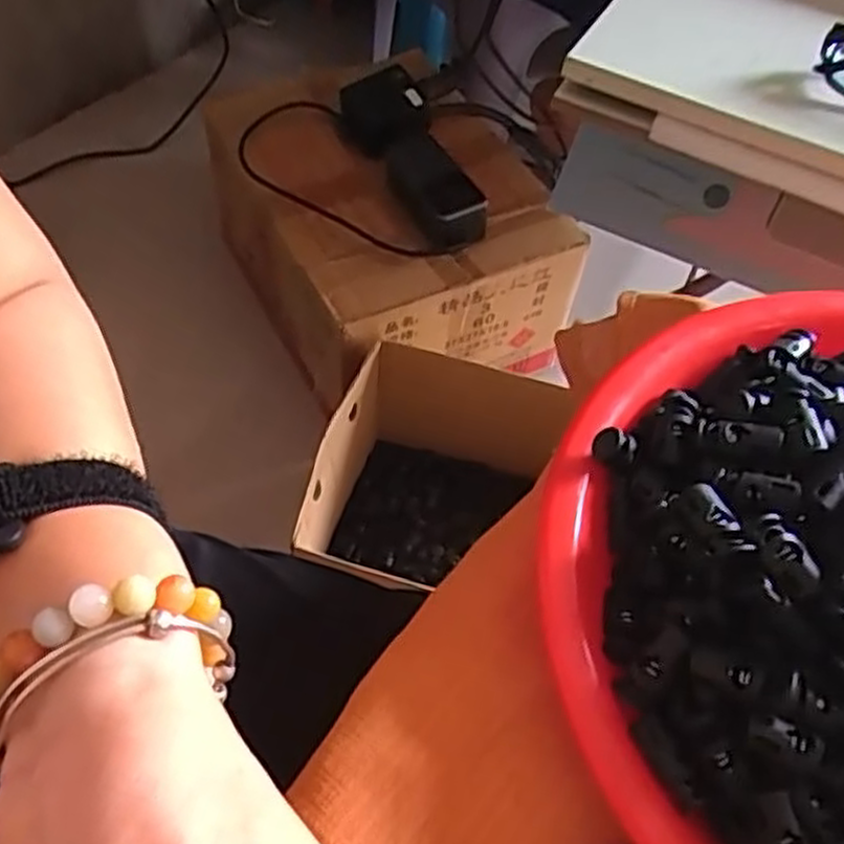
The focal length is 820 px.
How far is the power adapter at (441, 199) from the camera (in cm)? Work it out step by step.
Edges: (399, 140), (473, 243)
Physical size ≈ 12.9 cm
Size in pixels = √((473 − 399)² + (243 − 140)²) = 127 px
Depth = focal length × physical size / size in pixels = 820 × 12.9 / 127 = 83.3 cm
